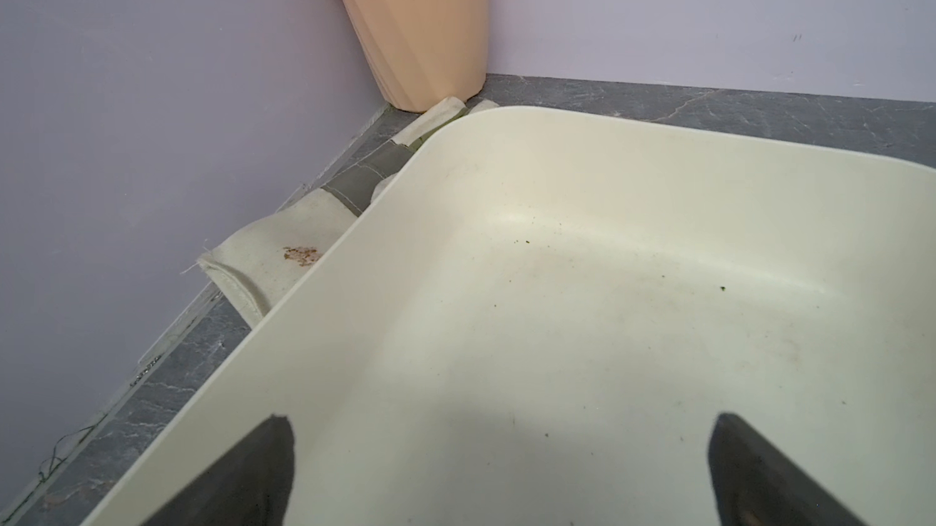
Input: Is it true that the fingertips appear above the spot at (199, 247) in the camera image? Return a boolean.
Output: false
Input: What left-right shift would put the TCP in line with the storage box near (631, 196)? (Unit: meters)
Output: 0.081 meters to the right
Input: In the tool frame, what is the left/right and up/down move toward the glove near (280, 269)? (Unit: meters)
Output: 0.129 meters to the left; 0.063 meters down
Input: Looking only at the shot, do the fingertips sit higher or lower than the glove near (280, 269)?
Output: lower
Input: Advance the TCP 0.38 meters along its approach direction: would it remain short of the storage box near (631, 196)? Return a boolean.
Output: false
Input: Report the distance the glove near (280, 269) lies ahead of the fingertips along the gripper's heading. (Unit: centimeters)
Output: 15.3 centimeters
